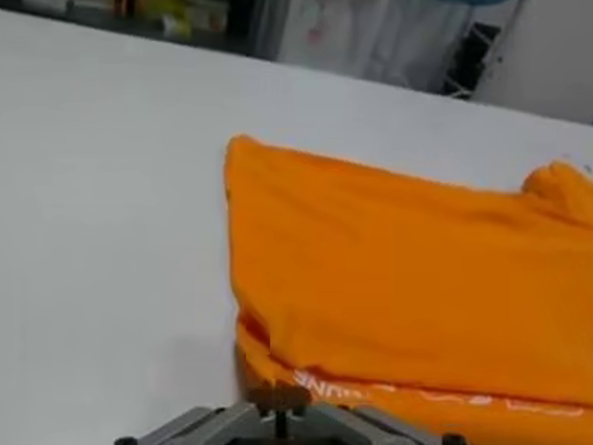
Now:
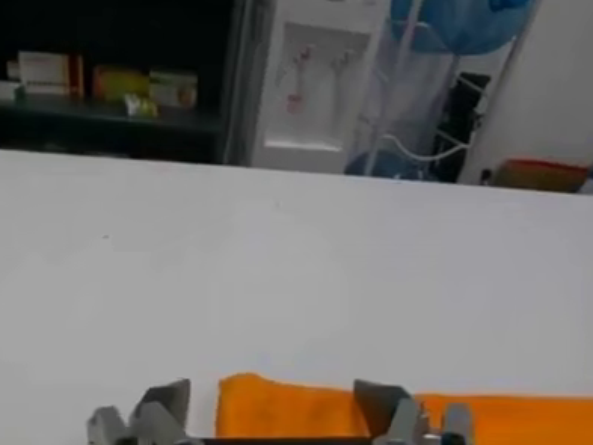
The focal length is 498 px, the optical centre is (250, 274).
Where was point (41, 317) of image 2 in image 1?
[135, 113]
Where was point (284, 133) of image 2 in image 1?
[302, 63]
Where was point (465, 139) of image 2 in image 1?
[470, 86]
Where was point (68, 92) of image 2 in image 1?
[112, 8]
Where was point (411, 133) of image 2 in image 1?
[421, 76]
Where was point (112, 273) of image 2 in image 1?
[172, 101]
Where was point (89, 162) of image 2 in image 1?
[154, 43]
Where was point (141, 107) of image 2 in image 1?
[176, 27]
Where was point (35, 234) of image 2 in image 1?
[126, 77]
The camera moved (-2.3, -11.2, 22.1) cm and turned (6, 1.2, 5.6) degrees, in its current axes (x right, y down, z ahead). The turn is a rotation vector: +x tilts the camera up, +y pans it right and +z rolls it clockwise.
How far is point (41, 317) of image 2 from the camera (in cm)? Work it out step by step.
Same point in image 1: (135, 113)
Lens distortion: small
Corrected for the turn = (135, 113) rotated by (-6, -1.2, -5.6) degrees = (115, 180)
Shift in y = 180 - 317 = -137 px
Pixels from centre = 180 - 274 = -94 px
Depth = (focal length * move down - pixels from centre * move ahead) / shift = (498 * (-11.2) - (-94) * 22.1) / (-137) = (-5577.6 - (-2077.4)) / (-137) = -3500.2 / (-137) = 25.5 cm
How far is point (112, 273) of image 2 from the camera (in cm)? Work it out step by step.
Same point in image 1: (172, 101)
Lens distortion: small
Corrected for the turn = (172, 101) rotated by (-6, -1.2, -5.6) degrees = (150, 166)
Shift in y = 166 - 273 = -107 px
Pixels from centre = 166 - 274 = -108 px
Depth = (focal length * move down - pixels from centre * move ahead) / shift = (498 * (-11.2) - (-108) * 22.1) / (-107) = (-5577.6 - (-2386.8)) / (-107) = -3190.8 / (-107) = 29.8 cm
